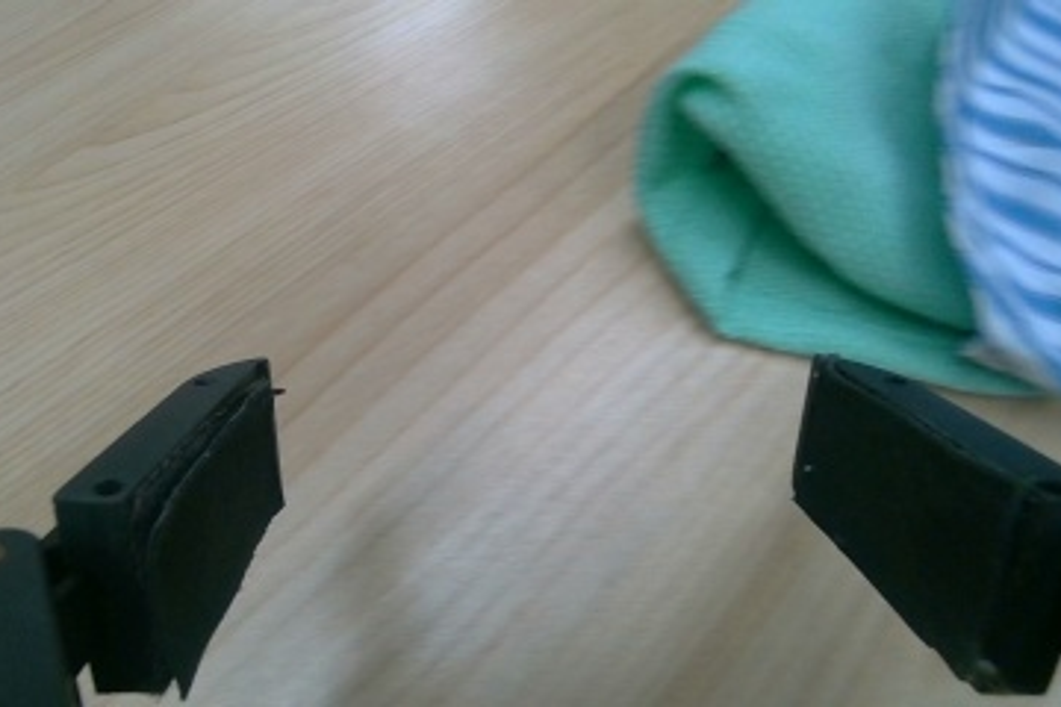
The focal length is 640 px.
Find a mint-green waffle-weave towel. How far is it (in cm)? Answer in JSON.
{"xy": [791, 169], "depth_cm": 13.7}
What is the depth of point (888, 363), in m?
0.132
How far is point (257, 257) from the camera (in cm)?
16.0
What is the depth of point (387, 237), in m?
0.160
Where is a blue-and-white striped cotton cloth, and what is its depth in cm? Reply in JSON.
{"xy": [1018, 72], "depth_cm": 15.5}
